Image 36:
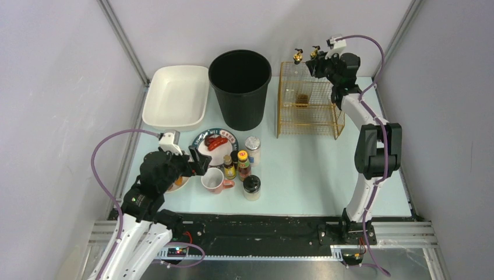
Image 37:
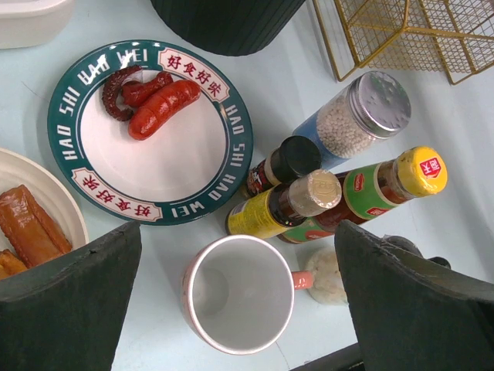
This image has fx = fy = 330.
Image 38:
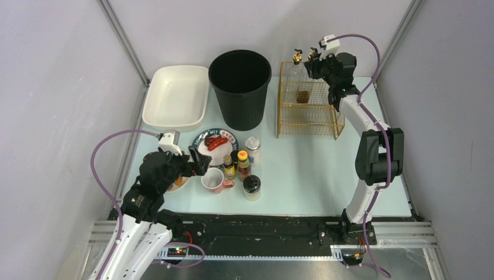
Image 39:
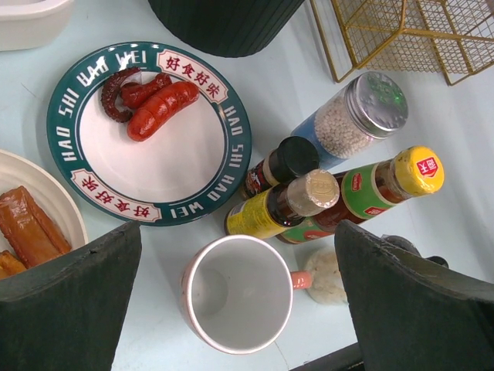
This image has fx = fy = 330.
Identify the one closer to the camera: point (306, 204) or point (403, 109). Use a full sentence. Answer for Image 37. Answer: For point (306, 204) versus point (403, 109), closer to the camera is point (306, 204).
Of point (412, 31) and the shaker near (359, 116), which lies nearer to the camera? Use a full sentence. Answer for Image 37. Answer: In the depth comparison of point (412, 31) and the shaker near (359, 116), the closer one is the shaker near (359, 116).
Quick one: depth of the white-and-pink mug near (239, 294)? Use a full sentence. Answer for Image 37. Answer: Judging by eye, the white-and-pink mug near (239, 294) is 11.9 in from the camera.
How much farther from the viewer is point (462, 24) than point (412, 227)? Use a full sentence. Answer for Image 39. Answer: The depth gap between point (412, 227) and the farther point (462, 24) is 7.9 in.
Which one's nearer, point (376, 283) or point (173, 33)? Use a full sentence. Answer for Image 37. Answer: Comparing point (376, 283) and point (173, 33), the smaller distance from the camera belongs to point (376, 283).
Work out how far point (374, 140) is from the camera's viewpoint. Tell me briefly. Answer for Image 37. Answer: The camera is separated from point (374, 140) by 11.2 in.
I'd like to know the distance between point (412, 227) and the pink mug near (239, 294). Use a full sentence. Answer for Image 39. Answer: distance from point (412, 227) to the pink mug near (239, 294) is roughly 11.1 in
